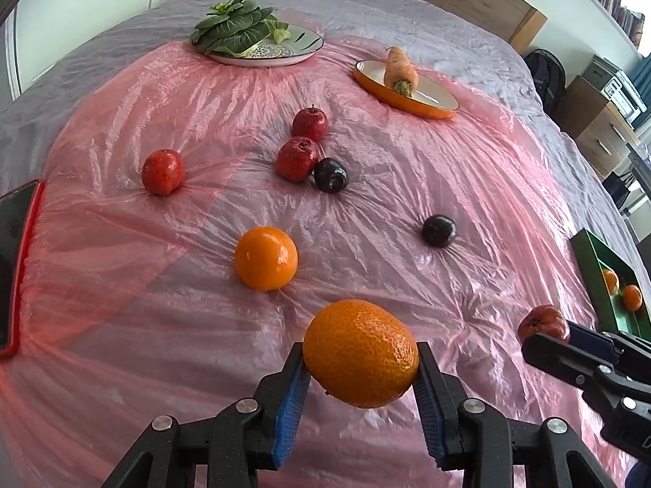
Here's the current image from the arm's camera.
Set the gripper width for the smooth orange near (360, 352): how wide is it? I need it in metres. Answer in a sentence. To grasp the smooth orange near (360, 352), the gripper must open about 0.041 m.
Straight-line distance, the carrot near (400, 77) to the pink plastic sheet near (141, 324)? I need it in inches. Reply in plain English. Straight-line distance, the carrot near (400, 77) to the pink plastic sheet near (141, 324): 15.7 in.
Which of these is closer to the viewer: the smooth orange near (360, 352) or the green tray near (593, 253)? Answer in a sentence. Comparing the smooth orange near (360, 352) with the green tray near (593, 253), the nearer to the camera is the smooth orange.
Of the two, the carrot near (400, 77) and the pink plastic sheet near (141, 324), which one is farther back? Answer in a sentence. In terms of distance to the camera, between the carrot near (400, 77) and the pink plastic sheet near (141, 324) the larger belongs to the carrot.
